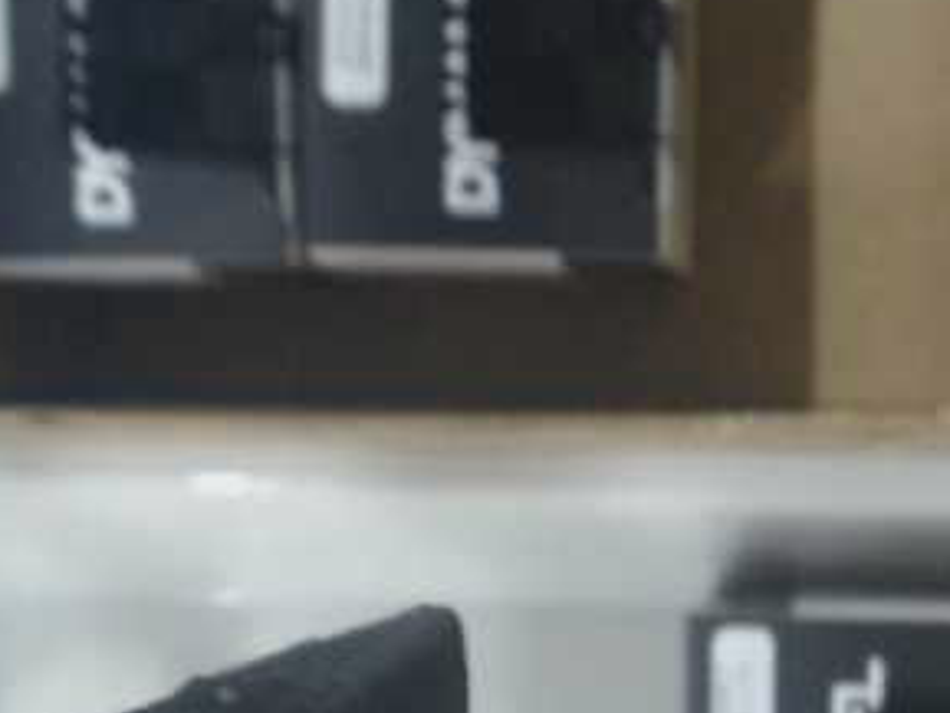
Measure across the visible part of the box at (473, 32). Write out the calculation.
Actual size: about 5.1 cm
Edge pixels: (304, 32), (688, 32)
Size in pixels = 688 - 304 = 384 px
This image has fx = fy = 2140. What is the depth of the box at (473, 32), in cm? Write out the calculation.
Distance from the camera = focal length * actual size / size in pixels = 2140 * 5.1 / 384 = 28.4 cm
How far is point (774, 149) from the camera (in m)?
0.336
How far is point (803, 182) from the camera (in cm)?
33.7
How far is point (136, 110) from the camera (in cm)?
28.4
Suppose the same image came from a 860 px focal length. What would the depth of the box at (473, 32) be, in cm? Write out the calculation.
Distance from the camera = focal length * actual size / size in pixels = 860 * 5.1 / 384 = 11.4 cm
